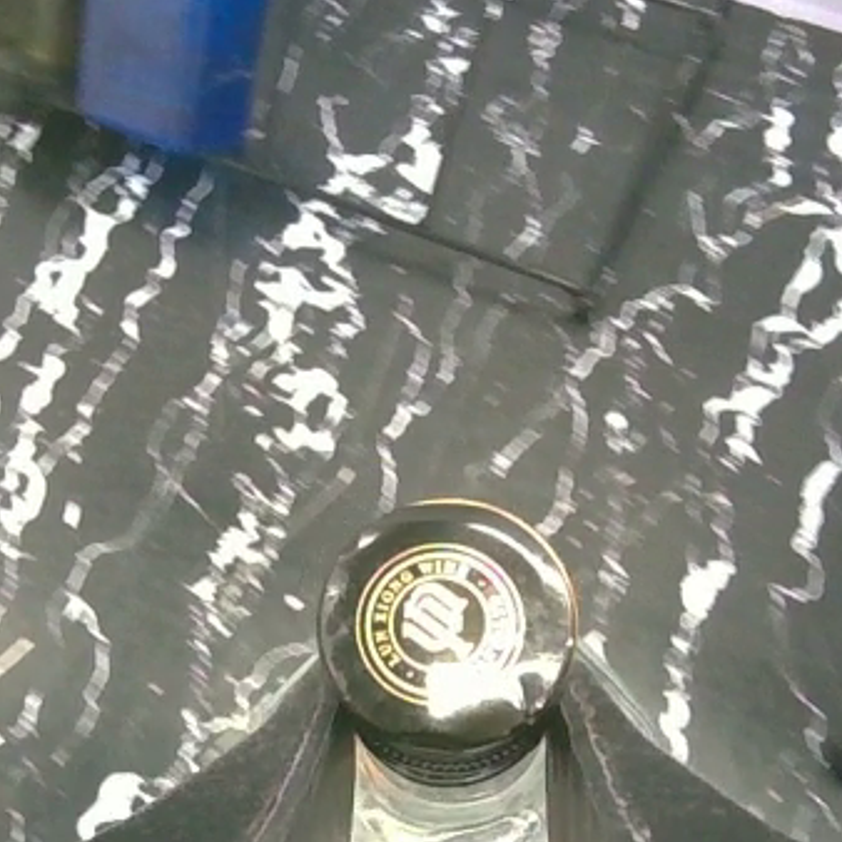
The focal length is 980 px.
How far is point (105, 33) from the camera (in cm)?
42.4
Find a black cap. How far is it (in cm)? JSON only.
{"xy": [449, 616], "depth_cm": 12.5}
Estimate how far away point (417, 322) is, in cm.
45.1
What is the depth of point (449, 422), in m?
0.432
